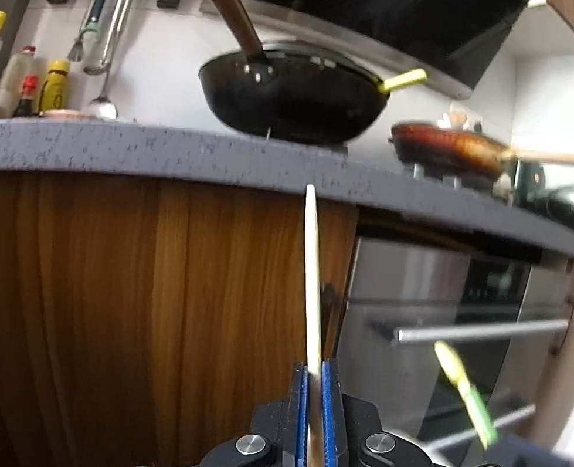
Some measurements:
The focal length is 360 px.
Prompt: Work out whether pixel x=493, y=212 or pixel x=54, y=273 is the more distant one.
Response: pixel x=493, y=212

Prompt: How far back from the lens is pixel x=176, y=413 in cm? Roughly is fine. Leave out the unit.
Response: 36

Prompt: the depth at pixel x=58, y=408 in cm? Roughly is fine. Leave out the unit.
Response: 31

